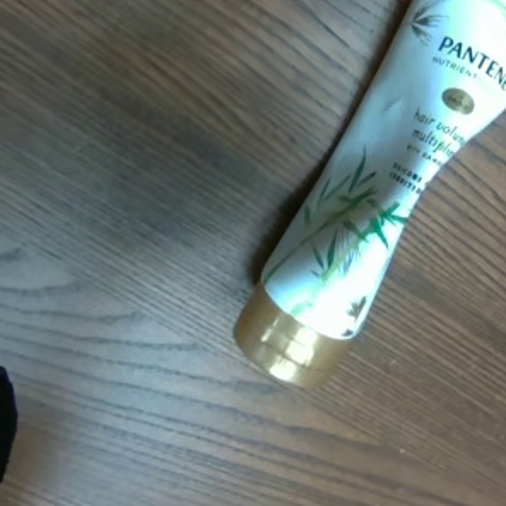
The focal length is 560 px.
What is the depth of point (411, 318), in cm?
28.1
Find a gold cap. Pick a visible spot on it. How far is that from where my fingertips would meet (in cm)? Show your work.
Where the fingertips would meet: pixel (288, 397), depth ~ 9.5 cm
Gold cap: pixel (288, 341), depth ~ 22.2 cm
Ahead = object depth - fingertip depth = 22.2 - 9.5 = 12.7 cm
Right of the fingertips ~ -0.1 cm
Down from the fingertips ~ 2.2 cm
Distance = sqrt(ahead**2 + right**2 + down**2) = sqrt(12.7**2 + (-0.1)**2 + 2.2**2) = 12.9 cm
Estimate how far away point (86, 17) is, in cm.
22.6
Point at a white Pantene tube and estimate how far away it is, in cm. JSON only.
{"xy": [429, 147], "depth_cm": 20.1}
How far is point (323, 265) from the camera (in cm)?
21.5
